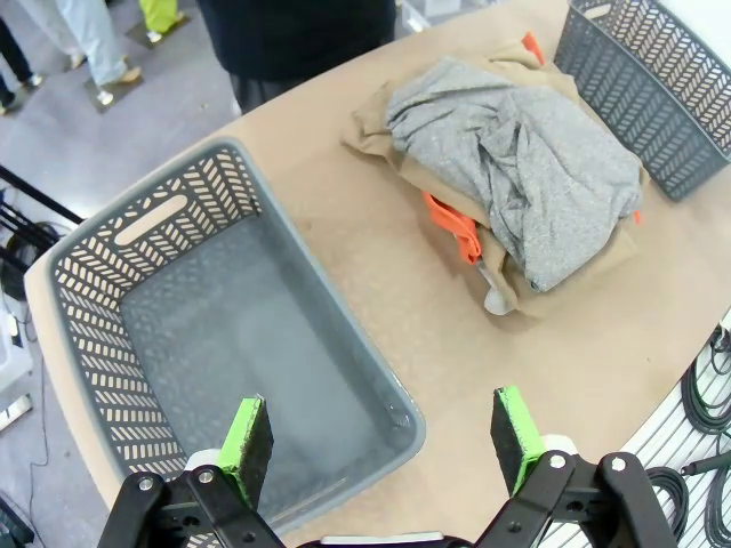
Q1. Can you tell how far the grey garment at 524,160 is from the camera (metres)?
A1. 0.345 metres

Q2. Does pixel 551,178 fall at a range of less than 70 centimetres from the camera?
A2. yes

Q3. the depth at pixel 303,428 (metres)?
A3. 0.377 metres

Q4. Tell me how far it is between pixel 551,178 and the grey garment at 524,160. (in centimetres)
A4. 2.9 centimetres

